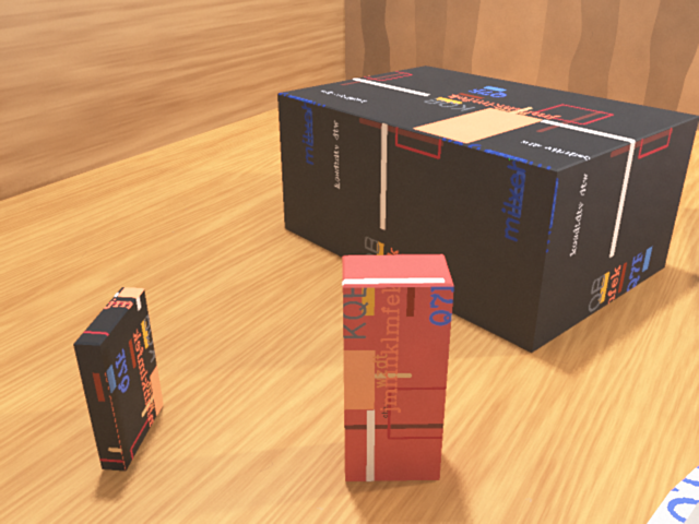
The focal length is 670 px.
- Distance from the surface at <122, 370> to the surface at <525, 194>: 0.195 m
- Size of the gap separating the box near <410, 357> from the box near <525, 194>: 0.086 m
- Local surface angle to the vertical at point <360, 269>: 90°
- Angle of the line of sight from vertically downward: 63°
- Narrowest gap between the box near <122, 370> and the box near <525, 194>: 0.160 m
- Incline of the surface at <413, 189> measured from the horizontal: 90°
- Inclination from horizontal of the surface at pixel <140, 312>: 90°
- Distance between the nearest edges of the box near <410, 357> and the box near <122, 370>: 0.085 m
